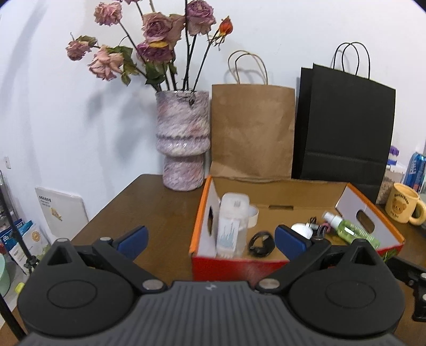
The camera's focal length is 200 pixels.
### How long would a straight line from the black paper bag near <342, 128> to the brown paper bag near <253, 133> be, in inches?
roughly 8.5 inches

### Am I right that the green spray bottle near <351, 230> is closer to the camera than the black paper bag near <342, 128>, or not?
yes

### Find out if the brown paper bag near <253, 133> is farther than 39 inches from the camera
no

